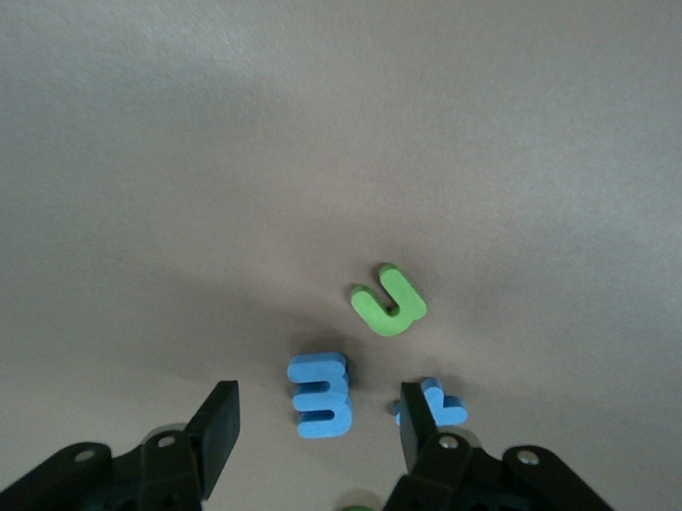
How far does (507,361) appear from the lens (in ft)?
0.566

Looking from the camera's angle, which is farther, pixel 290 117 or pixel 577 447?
pixel 577 447

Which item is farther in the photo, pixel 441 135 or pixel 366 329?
pixel 366 329

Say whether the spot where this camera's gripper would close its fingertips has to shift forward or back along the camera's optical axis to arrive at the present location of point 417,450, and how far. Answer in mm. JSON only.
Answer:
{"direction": "back", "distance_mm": 45}

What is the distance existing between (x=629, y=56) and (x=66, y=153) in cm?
20.9

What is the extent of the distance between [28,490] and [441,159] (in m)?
0.152

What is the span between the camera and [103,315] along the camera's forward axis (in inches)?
6.92

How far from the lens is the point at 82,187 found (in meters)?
0.162

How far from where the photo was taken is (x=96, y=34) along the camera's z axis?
0.148m

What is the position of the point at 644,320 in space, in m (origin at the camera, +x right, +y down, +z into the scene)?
(0.121, 0.025, 0.165)

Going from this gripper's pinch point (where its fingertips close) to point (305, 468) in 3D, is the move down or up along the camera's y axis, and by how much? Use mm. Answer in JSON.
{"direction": "down", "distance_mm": 35}

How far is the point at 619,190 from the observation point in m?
0.153

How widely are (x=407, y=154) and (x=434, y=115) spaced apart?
0.66 inches

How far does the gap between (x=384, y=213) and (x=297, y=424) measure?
0.333 feet

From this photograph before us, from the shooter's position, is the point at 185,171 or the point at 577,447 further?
the point at 577,447

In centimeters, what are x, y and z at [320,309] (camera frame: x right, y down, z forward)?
(-1.0, 2.0, 17.0)

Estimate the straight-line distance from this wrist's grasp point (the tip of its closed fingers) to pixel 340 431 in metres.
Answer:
0.018

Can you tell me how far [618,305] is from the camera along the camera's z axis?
164mm

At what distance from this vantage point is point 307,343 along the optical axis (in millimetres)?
175

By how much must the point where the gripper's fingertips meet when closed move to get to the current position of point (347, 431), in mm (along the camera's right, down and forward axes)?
(12, 15, 20)

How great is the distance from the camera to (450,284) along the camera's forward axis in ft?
0.542

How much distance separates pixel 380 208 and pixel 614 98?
3.58 inches

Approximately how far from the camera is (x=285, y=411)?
0.601ft

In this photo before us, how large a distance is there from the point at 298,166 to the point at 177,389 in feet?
0.368

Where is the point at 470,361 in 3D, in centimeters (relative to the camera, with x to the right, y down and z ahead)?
(5.3, 4.3, 17.3)
